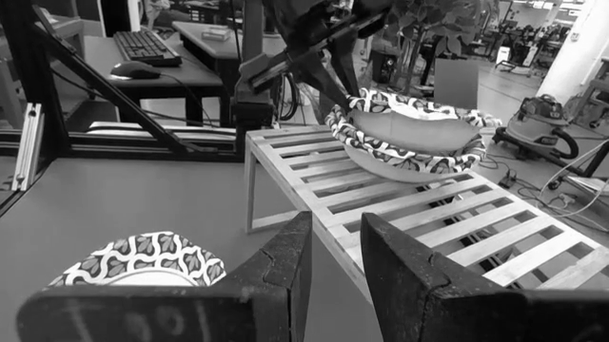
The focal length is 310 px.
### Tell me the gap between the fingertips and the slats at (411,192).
26.7 centimeters

